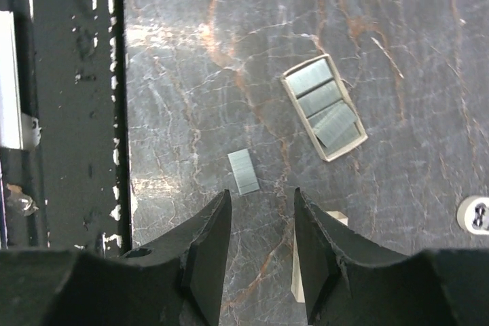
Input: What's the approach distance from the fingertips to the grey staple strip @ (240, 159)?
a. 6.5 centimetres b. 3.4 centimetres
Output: b
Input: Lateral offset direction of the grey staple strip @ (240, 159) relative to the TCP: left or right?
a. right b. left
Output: b
